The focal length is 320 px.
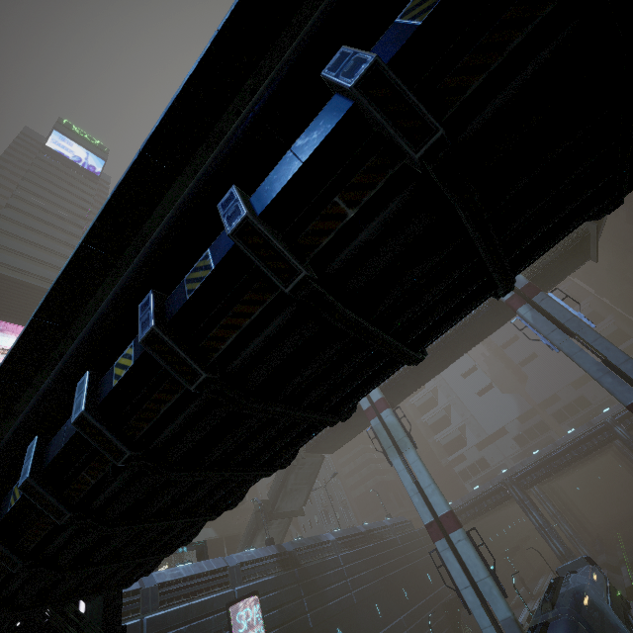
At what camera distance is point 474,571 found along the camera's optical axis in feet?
62.4

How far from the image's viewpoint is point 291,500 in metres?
33.2

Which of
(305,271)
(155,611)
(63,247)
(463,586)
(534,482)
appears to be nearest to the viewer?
(305,271)

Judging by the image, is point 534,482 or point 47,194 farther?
point 47,194

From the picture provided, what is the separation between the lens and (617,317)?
72.7 metres

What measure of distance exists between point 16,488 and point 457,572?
24070 mm

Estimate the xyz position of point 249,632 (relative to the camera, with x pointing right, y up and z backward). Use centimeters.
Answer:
(-420, -1986, -1989)

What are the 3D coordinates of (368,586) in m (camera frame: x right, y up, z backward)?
(4.83, -25.07, -29.44)

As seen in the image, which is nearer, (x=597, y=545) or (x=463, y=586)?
(x=463, y=586)

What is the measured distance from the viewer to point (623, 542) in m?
53.1

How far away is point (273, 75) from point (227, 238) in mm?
1452

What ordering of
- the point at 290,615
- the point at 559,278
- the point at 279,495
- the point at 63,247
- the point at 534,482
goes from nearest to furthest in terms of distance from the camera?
the point at 290,615, the point at 559,278, the point at 279,495, the point at 534,482, the point at 63,247

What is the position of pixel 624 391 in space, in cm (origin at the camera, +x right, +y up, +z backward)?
(1717, -416, -1764)

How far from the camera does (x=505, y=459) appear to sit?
7419 cm

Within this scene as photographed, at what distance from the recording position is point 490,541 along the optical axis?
188 feet

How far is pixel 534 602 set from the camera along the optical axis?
40969mm

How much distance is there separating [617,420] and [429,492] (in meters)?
30.2

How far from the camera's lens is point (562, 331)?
20391 millimetres

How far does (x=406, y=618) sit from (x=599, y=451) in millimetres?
38936

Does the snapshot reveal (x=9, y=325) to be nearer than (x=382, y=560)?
No

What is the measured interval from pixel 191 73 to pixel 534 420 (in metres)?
91.3

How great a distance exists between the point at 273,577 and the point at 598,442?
38.8 meters

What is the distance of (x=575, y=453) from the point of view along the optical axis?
37.6 m
